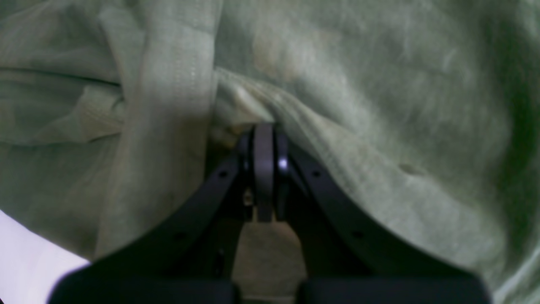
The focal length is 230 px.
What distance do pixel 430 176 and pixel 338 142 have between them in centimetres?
5.7

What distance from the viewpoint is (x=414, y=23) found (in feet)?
0.432

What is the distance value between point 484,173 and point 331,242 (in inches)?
4.71

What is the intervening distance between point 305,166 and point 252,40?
0.270 ft

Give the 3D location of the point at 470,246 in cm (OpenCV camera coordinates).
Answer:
(10.3, 4.9, 11.8)

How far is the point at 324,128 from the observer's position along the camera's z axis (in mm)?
118

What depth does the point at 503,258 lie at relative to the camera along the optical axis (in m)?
0.117

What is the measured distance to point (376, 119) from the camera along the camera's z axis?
130mm

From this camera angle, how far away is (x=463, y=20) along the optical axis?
5.19 inches

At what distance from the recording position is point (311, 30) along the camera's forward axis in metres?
0.131

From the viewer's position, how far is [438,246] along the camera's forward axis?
118 millimetres

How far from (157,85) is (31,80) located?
9.5cm

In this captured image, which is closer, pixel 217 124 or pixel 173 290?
pixel 173 290

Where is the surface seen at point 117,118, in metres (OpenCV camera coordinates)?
(-0.085, -0.019, 0.127)

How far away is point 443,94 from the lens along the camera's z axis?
5.11 inches

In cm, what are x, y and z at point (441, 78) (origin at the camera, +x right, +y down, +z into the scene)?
(9.7, -4.2, 13.1)

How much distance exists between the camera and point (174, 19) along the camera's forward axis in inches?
4.49

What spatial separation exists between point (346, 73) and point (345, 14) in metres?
0.034

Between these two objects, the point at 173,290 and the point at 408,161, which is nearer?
the point at 173,290

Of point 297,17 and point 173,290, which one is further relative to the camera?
point 297,17

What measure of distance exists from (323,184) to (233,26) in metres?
0.102
